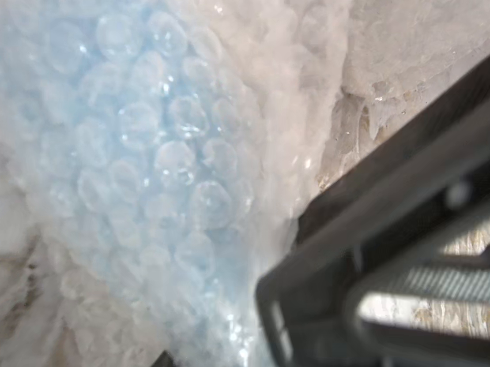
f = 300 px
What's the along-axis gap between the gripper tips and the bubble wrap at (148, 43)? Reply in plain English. Moving straight along its axis, the tool tip reaches the level of the bubble wrap at (148, 43) after 0.8 centimetres.
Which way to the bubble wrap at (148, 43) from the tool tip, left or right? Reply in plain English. To line up with the bubble wrap at (148, 43), the gripper must shift left.
